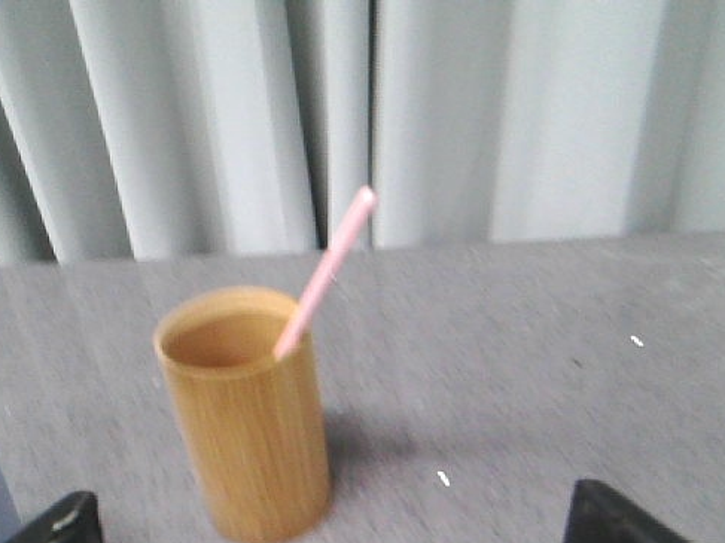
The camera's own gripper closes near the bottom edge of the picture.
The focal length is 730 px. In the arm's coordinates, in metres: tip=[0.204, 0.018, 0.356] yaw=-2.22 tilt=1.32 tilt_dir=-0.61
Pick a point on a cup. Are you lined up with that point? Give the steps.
Cup: pixel (249, 409)
Where the gripper would land if it went straight down: below the picture
Error right in the picture ≈ -0.068 m
Error up in the picture ≈ 0.206 m
Picture right, in the arm's axes = (cos(yaw), sin(yaw)) = (cos(-2.22), sin(-2.22)) = (-0.605, -0.797)
Picture up, in the arm's axes = (-sin(yaw), cos(yaw)) = (0.797, -0.605)
Move = error right · picture right + error up · picture up = -0.068 · (-0.605, -0.797) + 0.206 · (0.797, -0.605) = (0.205, -0.070) m
Goal = tip + move = (0.204, 0.018) + (0.205, -0.070) = (0.409, -0.052) m
Length of the move = √(0.205² + (-0.070)²) = 0.217 m
Lined up (within 0.02 m)? 0.217 ≥ 0.02, so no
